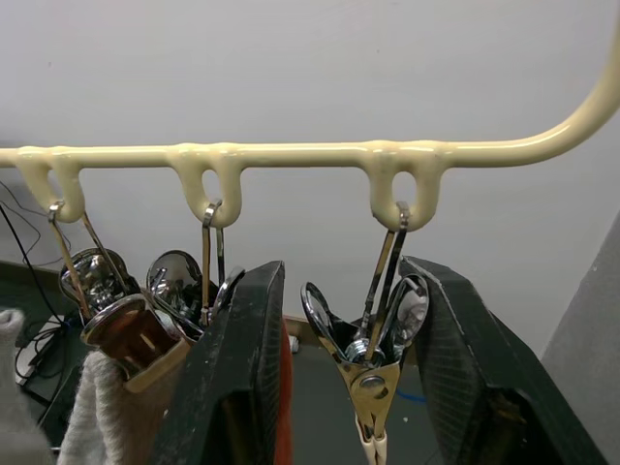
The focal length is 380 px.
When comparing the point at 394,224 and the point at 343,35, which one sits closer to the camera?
the point at 394,224

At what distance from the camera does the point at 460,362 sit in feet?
0.22

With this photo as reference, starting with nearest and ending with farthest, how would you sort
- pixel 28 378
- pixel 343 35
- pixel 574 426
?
pixel 574 426 → pixel 343 35 → pixel 28 378

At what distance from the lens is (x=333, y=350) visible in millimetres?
94

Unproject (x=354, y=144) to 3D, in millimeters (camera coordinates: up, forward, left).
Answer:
(20, 89, -11)

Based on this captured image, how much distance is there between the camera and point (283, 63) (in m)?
0.72

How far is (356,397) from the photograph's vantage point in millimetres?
94

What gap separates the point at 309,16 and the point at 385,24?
13.6cm

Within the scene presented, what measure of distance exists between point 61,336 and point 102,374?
1.15 metres

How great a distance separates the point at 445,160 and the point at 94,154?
0.09 metres

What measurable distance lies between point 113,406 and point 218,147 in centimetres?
9.0

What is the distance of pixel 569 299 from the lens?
0.88 m

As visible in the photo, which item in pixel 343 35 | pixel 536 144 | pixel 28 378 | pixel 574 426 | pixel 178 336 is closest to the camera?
pixel 574 426

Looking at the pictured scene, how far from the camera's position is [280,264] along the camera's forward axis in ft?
0.33

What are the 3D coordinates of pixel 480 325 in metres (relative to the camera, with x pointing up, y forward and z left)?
(-0.018, 0.069, -0.032)

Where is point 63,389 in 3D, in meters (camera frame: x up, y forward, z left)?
(-0.392, 0.905, 0.596)

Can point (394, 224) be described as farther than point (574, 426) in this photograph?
Yes

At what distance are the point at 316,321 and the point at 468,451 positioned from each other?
4.5cm

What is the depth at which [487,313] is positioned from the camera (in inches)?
2.83

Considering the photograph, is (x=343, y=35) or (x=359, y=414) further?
(x=343, y=35)

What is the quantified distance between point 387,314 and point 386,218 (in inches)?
0.95

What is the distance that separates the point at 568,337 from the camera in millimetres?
829

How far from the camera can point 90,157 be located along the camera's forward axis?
4.33 inches
